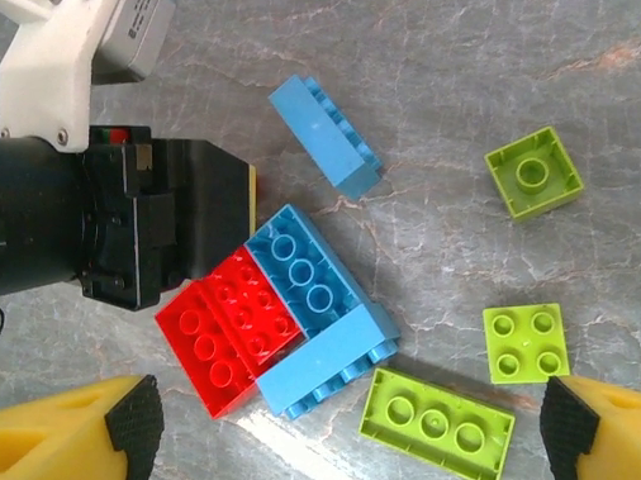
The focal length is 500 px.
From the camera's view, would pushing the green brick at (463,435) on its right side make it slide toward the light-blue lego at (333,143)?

yes

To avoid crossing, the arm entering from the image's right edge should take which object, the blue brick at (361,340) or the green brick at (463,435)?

the green brick

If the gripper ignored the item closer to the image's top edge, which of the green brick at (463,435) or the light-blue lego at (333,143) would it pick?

the green brick

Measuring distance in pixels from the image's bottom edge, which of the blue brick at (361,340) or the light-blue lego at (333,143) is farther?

the light-blue lego

